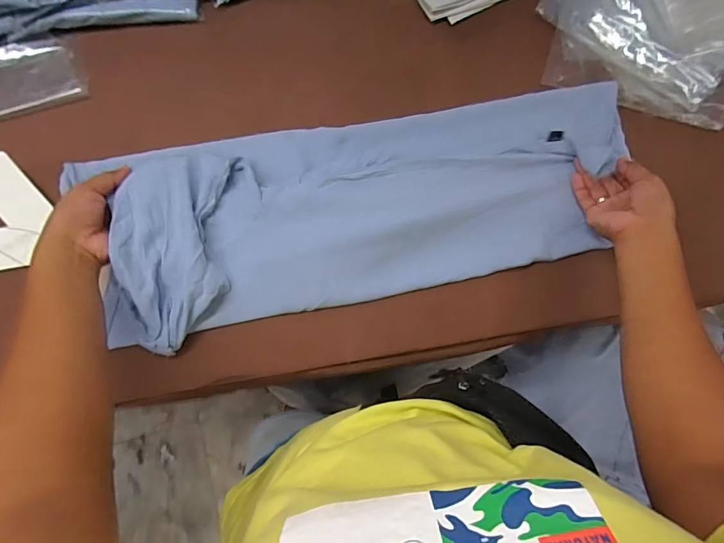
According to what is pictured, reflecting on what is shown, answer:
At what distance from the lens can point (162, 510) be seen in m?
1.227

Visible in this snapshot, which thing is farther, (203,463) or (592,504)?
(203,463)

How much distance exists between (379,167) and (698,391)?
34.6 centimetres

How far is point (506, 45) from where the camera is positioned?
1.709 ft

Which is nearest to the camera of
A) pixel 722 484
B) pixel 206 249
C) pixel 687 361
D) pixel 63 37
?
pixel 722 484

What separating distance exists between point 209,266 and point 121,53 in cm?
29.3

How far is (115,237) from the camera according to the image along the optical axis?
0.404 meters

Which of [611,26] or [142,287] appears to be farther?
[611,26]

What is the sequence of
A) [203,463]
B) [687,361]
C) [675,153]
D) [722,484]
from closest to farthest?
[722,484], [687,361], [675,153], [203,463]

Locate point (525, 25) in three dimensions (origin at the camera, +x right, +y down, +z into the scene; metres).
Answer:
(0.203, -0.305, 0.519)

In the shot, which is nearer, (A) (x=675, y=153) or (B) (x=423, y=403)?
(B) (x=423, y=403)

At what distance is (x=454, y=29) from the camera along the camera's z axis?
0.519m

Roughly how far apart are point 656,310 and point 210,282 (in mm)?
413

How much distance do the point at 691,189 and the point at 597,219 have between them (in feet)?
0.645

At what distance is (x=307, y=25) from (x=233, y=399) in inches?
42.77

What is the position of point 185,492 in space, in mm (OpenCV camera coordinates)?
(-514, 645, 1219)

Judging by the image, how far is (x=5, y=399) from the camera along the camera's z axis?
0.282 metres

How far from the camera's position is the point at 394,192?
45.5 centimetres

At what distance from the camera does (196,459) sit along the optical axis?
1.234 meters

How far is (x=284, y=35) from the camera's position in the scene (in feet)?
1.667

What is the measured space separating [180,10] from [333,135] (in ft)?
0.770

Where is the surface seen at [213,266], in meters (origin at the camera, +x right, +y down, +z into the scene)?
(-0.152, -0.005, 0.427)

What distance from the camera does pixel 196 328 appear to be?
436 mm
